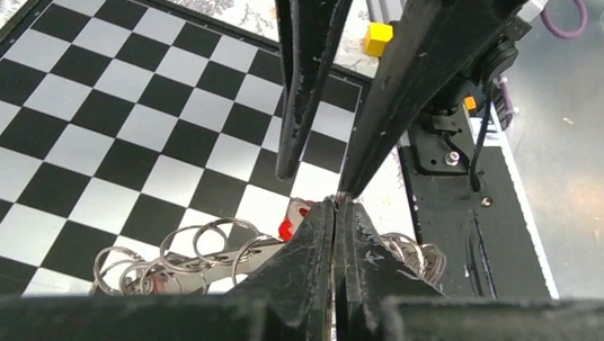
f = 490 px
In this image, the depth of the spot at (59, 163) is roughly 37 centimeters.
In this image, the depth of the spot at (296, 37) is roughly 12 centimeters.
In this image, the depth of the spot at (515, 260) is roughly 44 centimeters.
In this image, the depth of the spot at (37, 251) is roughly 34 centimeters.
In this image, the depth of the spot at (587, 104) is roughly 58 centimeters.
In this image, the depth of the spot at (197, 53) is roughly 45 centimeters.
